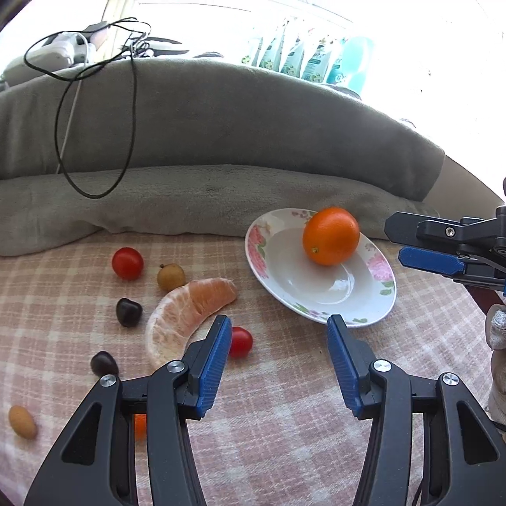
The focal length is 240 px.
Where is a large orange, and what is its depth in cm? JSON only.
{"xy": [332, 232], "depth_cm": 25.1}
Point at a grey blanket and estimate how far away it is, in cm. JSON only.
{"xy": [204, 115], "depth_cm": 22.0}
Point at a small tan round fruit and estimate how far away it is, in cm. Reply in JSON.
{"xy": [170, 278], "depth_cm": 19.4}
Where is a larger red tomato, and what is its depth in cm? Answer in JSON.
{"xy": [127, 262], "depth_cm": 19.0}
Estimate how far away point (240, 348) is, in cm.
17.4
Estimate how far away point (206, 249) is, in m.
0.264
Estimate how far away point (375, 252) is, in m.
0.295
